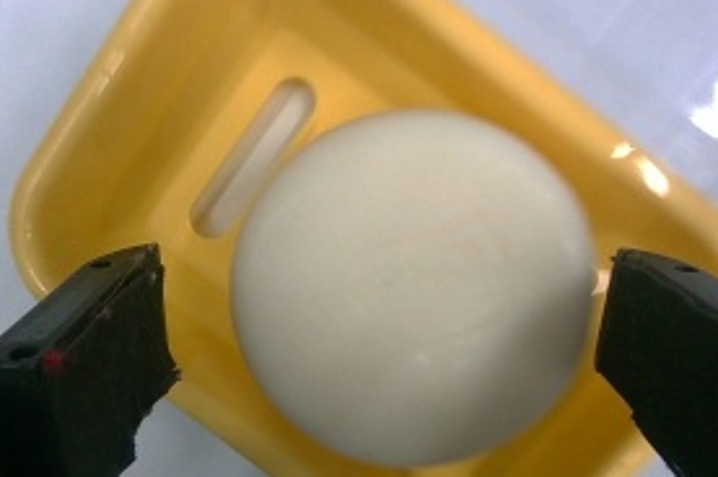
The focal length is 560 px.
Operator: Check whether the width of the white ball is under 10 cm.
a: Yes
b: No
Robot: a
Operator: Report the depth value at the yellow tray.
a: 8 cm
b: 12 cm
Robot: b
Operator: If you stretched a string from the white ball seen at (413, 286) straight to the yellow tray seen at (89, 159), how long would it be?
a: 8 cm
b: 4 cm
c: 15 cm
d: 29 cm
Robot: a
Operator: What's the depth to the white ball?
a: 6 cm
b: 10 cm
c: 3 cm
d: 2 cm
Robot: b
